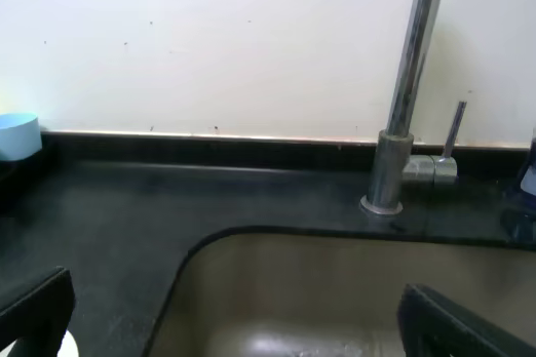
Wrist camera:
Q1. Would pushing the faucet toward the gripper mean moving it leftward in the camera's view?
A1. yes

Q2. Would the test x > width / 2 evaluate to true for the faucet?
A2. yes

